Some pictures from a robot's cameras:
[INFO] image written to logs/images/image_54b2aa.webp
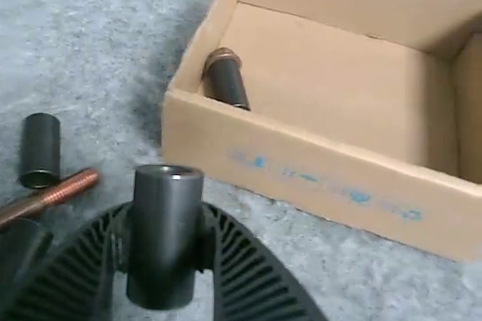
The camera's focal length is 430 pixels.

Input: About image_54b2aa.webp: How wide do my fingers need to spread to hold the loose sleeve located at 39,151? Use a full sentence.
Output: The loose sleeve located at 39,151 is roughly 1.7 centimetres across.
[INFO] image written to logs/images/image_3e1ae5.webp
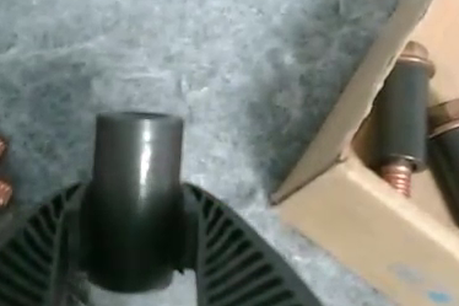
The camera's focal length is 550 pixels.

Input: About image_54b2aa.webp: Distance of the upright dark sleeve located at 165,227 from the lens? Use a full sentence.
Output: The picture puts the upright dark sleeve located at 165,227 at a depth of 11.3 centimetres.
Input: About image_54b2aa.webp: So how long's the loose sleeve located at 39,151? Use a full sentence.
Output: End to end, the loose sleeve located at 39,151 spans about 3.7 centimetres.
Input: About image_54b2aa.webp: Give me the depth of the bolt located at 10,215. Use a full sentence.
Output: Seen from the camera, the bolt located at 10,215 lies at a depth of 18.0 centimetres.
